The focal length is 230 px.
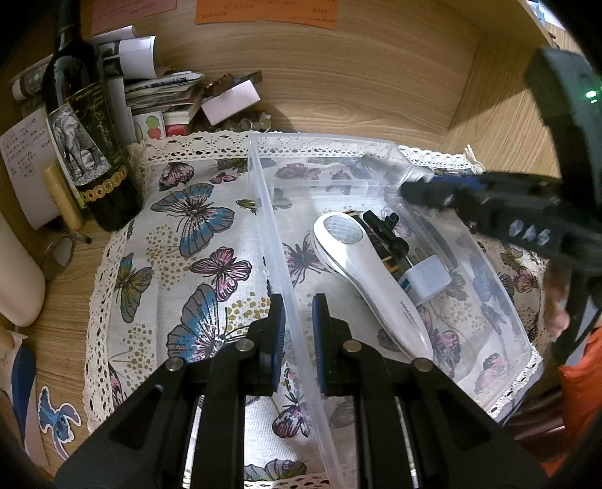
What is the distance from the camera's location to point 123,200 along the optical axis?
195 mm

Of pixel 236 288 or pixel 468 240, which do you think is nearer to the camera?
pixel 236 288

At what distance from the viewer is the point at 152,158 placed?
22.7cm

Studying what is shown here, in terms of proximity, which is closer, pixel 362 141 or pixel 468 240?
pixel 362 141

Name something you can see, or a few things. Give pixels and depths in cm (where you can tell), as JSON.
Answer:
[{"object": "wooden back wall", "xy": [338, 79], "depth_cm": 31.1}, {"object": "pale stick-shaped tube", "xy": [62, 197]}, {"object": "dark wine bottle", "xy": [88, 146]}, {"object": "cream cylinder", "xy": [16, 278]}, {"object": "bin", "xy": [279, 241]}, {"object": "butterfly-print cloth", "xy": [196, 241], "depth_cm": 19.9}]

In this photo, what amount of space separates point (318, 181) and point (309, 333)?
16.9 centimetres

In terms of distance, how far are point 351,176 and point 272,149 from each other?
0.104m

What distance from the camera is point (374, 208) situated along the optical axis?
265 mm

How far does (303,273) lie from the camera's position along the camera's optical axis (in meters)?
0.196

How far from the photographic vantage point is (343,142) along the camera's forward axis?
0.717 feet

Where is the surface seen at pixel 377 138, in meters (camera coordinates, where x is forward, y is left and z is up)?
(0.413, -0.155, 0.211)

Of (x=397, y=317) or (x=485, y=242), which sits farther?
(x=485, y=242)

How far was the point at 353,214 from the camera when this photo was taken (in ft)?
0.815

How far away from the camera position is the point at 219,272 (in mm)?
181

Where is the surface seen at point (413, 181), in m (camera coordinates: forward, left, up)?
(0.141, -0.077, 0.042)

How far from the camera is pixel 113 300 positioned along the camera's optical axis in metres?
0.149

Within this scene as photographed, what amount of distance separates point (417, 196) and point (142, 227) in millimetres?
252

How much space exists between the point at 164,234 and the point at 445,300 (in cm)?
28.6
